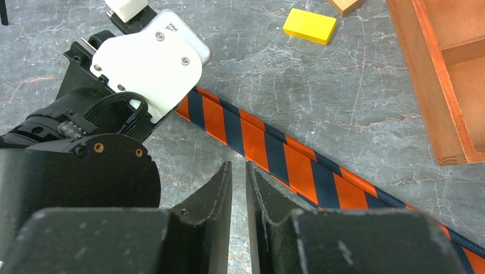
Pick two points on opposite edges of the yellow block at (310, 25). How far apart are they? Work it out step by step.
Physical size ~ 5.1 cm
Edge pixels: (287, 19), (332, 32)
Size in pixels = sqrt((332 - 287)**2 + (32 - 19)**2) = 47 px
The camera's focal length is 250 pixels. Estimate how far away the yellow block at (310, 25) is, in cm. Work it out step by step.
Depth = focal length * physical size / size in pixels = 250 * 5.1 / 47 = 27.1 cm
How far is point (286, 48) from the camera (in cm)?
27.6
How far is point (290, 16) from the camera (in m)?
0.267
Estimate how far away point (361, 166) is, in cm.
23.4
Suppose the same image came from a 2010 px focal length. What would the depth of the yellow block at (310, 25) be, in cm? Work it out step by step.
Depth = focal length * physical size / size in pixels = 2010 * 5.1 / 47 = 218.1 cm
